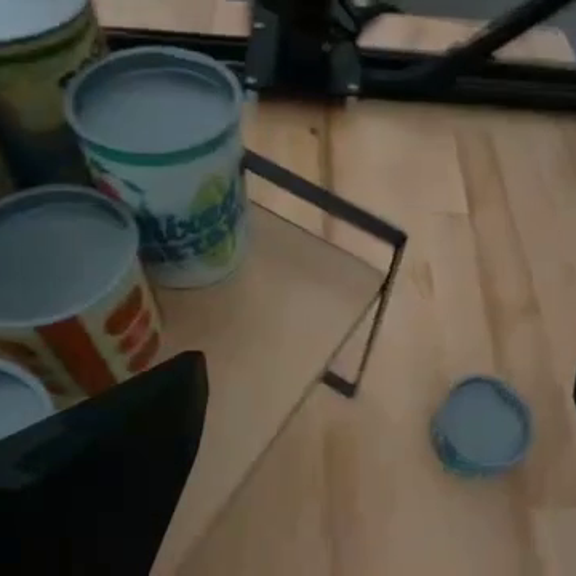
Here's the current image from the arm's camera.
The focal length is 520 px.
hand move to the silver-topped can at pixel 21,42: Left: 5 in, up: 3 in and forward: 4 in.
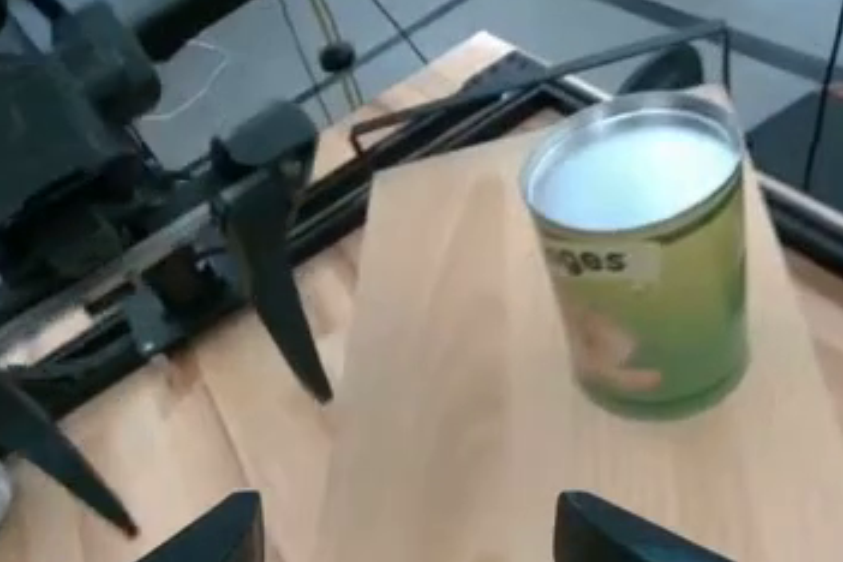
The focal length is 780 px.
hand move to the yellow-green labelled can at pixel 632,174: Right: 3 in, up: 1 in and forward: 6 in.
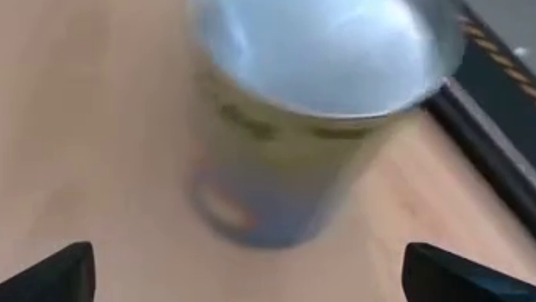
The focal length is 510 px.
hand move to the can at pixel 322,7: Right: 1 in, up: 2 in and forward: 2 in.
